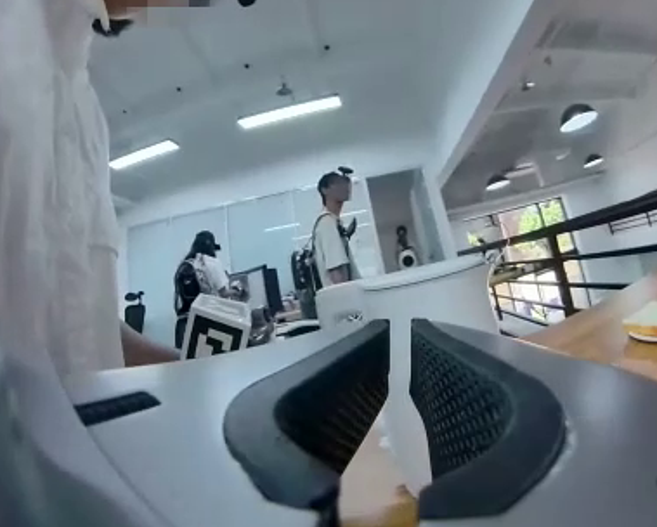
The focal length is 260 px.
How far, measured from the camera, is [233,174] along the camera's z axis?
406.2cm

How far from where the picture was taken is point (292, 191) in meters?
3.879

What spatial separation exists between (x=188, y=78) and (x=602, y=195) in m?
9.335

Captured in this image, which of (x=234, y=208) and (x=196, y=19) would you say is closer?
(x=196, y=19)

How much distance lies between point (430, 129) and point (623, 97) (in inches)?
212.68

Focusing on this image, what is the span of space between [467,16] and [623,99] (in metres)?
5.862

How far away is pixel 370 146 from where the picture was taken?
3601 millimetres

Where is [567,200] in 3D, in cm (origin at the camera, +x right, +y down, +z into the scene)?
(596.3, -126.3, 475.3)

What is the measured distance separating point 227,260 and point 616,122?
8.757 metres

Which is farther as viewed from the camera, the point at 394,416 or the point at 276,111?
the point at 276,111

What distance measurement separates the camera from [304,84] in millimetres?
3147

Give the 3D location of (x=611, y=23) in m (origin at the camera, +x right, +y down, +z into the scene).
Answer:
(4.007, -3.269, 1.286)

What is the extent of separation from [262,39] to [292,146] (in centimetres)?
167.5

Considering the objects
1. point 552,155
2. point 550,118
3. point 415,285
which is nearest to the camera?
point 415,285

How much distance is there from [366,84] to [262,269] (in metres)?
2.970

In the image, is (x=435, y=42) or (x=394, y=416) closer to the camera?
(x=394, y=416)

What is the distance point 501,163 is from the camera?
181.09 inches

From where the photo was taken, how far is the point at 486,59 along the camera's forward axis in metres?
1.301

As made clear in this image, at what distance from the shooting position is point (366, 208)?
3.677m

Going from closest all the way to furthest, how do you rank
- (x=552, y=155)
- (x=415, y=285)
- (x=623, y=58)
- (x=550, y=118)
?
(x=415, y=285)
(x=623, y=58)
(x=550, y=118)
(x=552, y=155)

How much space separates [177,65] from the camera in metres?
2.587

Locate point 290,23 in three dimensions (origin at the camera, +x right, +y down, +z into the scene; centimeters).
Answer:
(-58.6, -256.9, 217.7)

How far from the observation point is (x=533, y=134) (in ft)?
13.547
